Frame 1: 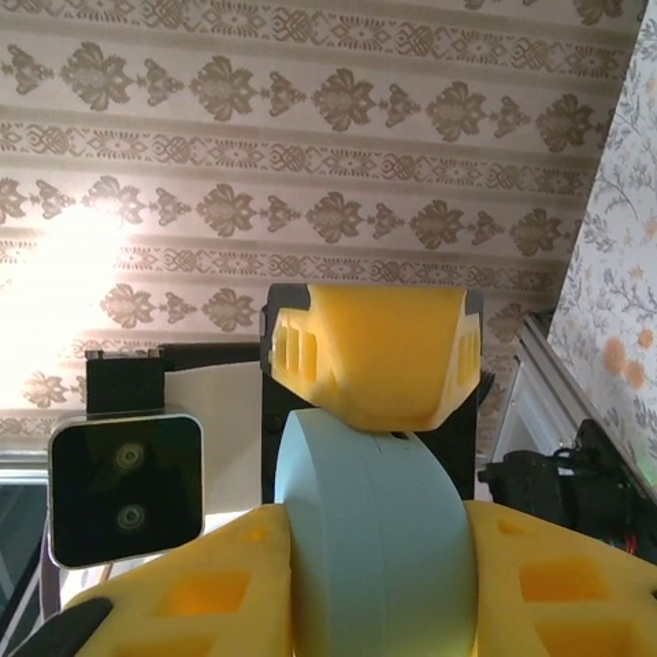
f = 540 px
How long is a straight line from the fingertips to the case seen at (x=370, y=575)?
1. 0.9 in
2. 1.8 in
1.
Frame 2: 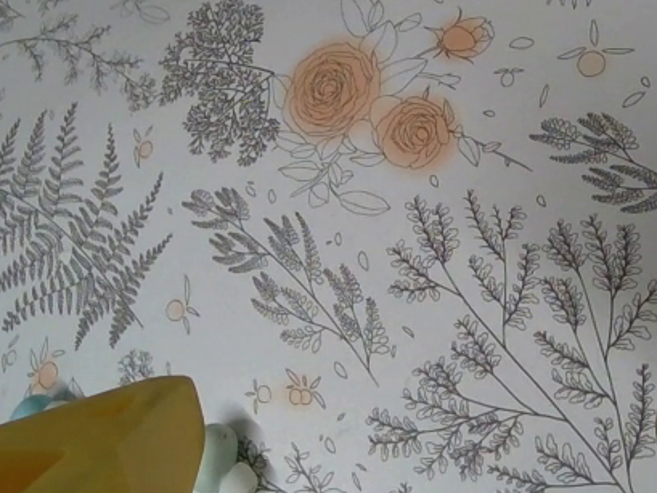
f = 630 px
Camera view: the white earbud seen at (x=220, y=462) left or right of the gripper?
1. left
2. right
1.
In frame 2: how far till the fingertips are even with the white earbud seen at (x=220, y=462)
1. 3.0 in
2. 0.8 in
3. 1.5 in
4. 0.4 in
1.
